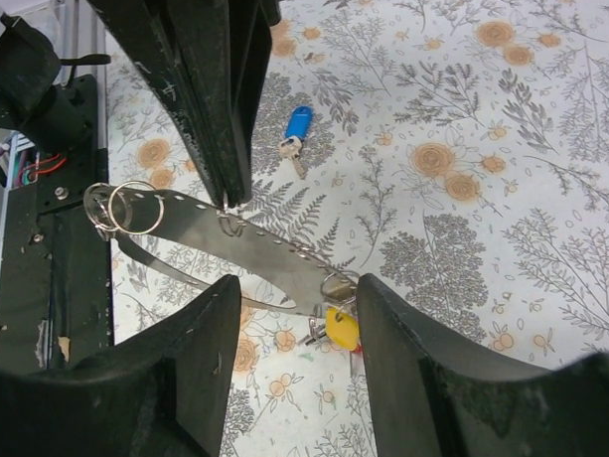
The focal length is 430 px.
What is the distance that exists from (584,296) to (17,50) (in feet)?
1.775

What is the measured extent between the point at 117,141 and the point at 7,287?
197mm

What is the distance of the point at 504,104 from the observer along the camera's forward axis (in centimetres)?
43.3

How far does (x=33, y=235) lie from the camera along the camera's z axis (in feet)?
1.496

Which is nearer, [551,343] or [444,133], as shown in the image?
[551,343]

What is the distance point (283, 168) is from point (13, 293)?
0.992ft

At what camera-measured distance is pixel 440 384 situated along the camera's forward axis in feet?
0.208

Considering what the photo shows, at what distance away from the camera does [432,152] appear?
1.384 feet

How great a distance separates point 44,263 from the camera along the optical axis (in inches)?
17.27

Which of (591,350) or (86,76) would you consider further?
(86,76)

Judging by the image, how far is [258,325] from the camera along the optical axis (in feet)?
1.229

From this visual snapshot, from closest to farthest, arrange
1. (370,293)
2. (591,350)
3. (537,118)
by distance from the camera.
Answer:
(370,293), (591,350), (537,118)

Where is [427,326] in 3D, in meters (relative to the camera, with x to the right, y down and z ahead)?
(0.028, 0.022, 0.097)

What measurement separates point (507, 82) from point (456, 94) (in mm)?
53

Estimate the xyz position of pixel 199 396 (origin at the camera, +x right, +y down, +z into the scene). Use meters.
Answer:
(-0.022, 0.036, 0.091)

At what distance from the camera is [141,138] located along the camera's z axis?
0.499 metres

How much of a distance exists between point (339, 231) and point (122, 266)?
218 millimetres

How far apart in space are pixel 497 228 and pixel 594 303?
9.2cm

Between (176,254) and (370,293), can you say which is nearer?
(370,293)

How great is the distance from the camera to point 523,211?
37.9 cm

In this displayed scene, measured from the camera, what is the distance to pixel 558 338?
329 millimetres

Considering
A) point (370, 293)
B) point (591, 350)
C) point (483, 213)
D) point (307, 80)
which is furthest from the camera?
point (307, 80)

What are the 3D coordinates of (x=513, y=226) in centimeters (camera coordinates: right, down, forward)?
(18.2, -0.2, 37.5)
